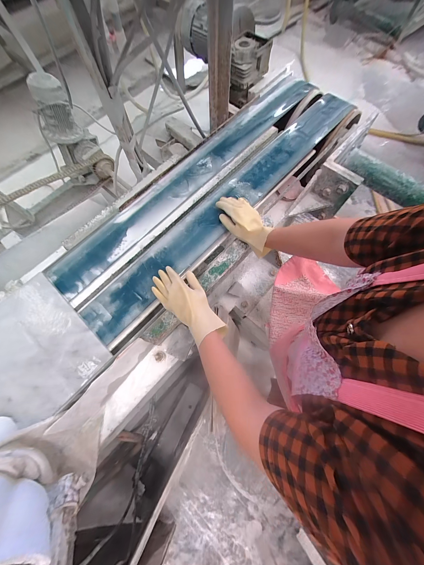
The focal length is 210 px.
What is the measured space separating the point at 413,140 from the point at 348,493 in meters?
2.582

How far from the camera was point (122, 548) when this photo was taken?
0.784 metres

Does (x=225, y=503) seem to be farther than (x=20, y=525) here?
Yes

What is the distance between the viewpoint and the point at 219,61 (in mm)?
603

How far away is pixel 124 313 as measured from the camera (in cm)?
50.0

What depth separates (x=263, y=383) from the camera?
3.617 ft

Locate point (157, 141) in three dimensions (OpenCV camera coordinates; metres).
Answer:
(-0.250, -0.645, 0.944)

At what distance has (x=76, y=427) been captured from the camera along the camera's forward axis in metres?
0.450

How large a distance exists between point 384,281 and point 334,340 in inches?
3.28

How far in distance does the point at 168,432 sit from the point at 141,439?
22.0cm

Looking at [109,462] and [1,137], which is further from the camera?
[1,137]

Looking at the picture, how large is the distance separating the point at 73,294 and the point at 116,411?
0.304m

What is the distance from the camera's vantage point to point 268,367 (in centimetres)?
110.4

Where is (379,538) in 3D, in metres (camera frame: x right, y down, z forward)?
(0.097, 0.149, 0.119)

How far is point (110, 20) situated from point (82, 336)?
5.511 feet

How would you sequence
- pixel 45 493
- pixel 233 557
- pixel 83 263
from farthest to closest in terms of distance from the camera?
pixel 233 557, pixel 83 263, pixel 45 493

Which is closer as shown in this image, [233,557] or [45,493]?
[45,493]

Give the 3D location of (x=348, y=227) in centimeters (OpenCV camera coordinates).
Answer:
(22.3, -9.0, 33.6)

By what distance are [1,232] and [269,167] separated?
1533mm

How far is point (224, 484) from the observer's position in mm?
984

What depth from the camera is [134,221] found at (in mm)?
579

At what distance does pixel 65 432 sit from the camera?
1.452 ft

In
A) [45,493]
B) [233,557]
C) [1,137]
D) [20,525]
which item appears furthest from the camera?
[1,137]
